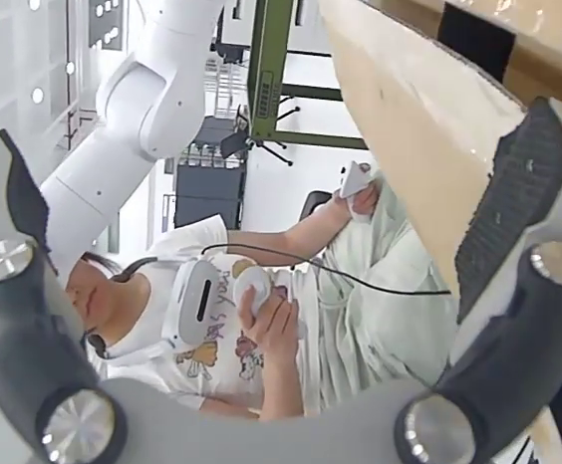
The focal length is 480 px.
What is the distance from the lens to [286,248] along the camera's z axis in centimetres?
102.9

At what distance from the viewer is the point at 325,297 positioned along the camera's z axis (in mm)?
962

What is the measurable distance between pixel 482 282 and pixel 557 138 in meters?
0.030

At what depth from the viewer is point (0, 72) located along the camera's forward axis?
5.635 m

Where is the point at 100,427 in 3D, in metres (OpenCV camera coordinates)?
(-0.022, 0.023, 0.065)

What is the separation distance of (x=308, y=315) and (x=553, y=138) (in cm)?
89.7

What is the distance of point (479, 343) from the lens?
7.5cm

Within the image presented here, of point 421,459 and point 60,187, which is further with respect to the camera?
point 60,187

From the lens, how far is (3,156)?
10.4 cm

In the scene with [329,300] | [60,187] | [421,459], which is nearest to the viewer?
[421,459]

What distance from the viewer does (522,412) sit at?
6.9 centimetres

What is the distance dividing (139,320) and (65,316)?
917 millimetres

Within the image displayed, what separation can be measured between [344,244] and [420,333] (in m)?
0.216

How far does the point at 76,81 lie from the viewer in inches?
277.47

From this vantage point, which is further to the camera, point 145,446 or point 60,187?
point 60,187

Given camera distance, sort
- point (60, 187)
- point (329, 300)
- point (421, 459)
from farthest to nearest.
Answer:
1. point (329, 300)
2. point (60, 187)
3. point (421, 459)

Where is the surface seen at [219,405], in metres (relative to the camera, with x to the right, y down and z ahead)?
(-0.118, 0.318, 0.990)

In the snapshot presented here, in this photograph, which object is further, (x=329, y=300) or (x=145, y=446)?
(x=329, y=300)

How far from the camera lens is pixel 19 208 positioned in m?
0.100

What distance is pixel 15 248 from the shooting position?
8.5cm

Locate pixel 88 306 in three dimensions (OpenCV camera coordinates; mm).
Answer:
(-340, 127, 883)

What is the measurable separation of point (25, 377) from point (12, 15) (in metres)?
7.013
